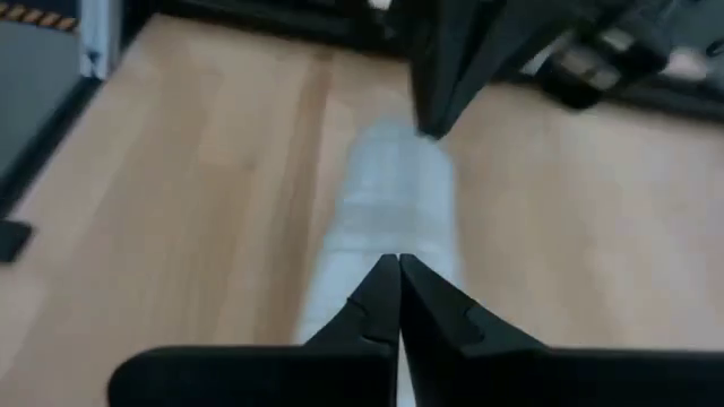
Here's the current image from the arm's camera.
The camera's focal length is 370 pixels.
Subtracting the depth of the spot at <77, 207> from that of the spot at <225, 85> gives 84mm.
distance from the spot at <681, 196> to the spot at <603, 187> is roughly 80mm
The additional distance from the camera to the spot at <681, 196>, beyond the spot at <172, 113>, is 51mm.
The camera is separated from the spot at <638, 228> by 294mm.
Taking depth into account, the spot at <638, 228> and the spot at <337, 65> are 294mm apart.
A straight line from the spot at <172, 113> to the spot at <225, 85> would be 51mm long.
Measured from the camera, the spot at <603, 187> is 316mm away.
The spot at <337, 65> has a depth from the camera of 347mm.
